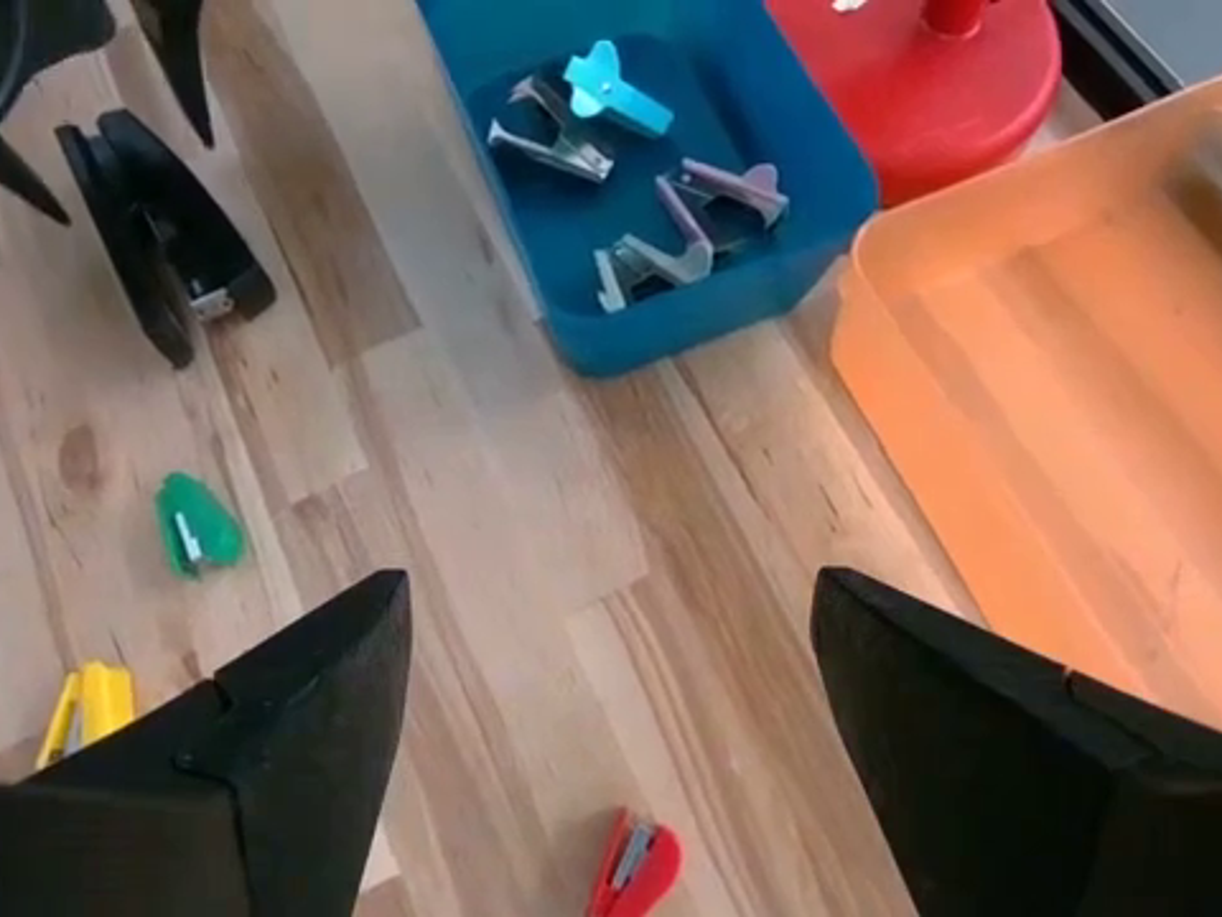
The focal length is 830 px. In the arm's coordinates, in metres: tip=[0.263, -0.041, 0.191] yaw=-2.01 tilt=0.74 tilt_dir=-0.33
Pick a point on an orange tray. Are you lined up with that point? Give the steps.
Orange tray: pixel (1088, 347)
Going straight down, the gripper lands at: (632, 717)
Offset right in the picture ≈ 0.189 m
Offset up in the picture ≈ 0.143 m
Picture right, in the arm's axes = (cos(yaw), sin(yaw)) = (cos(-2.01), sin(-2.01)) = (-0.425, -0.905)
Picture up, in the arm's axes = (-sin(yaw), cos(yaw)) = (0.905, -0.425)
Move = offset right · picture right + offset up · picture up = 0.189 · (-0.425, -0.905) + 0.143 · (0.905, -0.425) = (0.049, -0.232) m
New position = tip + move = (0.263, -0.041) + (0.049, -0.232) = (0.312, -0.273) m
Length of the move = √(0.049² + (-0.232)²) = 0.237 m
Lined up (within 0.02 m)? 0.237 ≥ 0.02, so no
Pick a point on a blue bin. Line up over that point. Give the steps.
Blue bin: pixel (711, 59)
Going straight down, the gripper lands at: (632, 717)
Offset right in the picture ≈ 0.045 m
Offset up in the picture ≈ 0.284 m
Picture right, in the arm's axes = (cos(yaw), sin(yaw)) = (cos(-2.01), sin(-2.01)) = (-0.425, -0.905)
Picture up, in the arm's axes = (-sin(yaw), cos(yaw)) = (0.905, -0.425)
Move = offset right · picture right + offset up · picture up = 0.045 · (-0.425, -0.905) + 0.284 · (0.905, -0.425) = (0.238, -0.161) m
New position = tip + move = (0.263, -0.041) + (0.238, -0.161) = (0.501, -0.202) m
Length of the move = √(0.238² + (-0.161)²) = 0.287 m
Already lined up (within 0.02 m)? 0.287 ≥ 0.02, so no
